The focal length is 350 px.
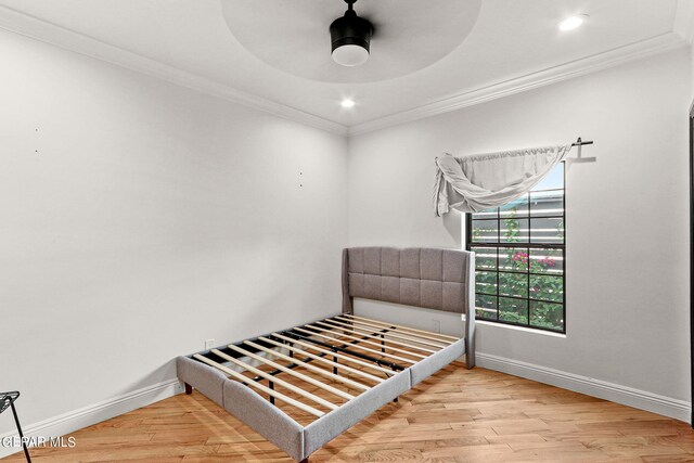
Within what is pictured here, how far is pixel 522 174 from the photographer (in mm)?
3025

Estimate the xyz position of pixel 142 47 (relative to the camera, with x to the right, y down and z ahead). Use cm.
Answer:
(-145, -131, 249)

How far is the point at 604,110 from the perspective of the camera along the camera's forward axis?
267 cm

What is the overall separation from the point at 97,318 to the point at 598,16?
12.5 ft

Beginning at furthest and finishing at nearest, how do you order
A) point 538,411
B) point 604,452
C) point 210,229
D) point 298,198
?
point 298,198 > point 210,229 > point 538,411 > point 604,452

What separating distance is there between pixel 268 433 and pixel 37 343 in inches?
62.3

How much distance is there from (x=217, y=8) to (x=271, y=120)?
60.0 inches

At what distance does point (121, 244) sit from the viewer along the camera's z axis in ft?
8.36

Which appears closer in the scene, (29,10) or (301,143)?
(29,10)

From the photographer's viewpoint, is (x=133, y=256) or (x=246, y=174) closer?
(x=133, y=256)

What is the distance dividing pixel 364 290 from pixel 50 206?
9.46 ft

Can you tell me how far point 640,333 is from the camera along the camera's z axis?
252 centimetres

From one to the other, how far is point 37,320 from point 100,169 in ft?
3.42

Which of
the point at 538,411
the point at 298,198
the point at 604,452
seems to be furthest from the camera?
the point at 298,198

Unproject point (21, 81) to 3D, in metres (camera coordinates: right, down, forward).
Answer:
(-2.00, -0.92, 2.16)

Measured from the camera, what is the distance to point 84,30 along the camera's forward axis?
2299 millimetres

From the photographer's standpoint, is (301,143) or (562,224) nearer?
(562,224)

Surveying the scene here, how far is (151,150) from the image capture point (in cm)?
271

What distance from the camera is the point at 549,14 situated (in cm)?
213

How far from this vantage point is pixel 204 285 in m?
3.02

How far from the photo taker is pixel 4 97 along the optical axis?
2.10 metres

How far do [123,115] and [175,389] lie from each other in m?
2.16

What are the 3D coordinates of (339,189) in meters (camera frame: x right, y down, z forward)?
(-0.09, -0.52, 4.34)
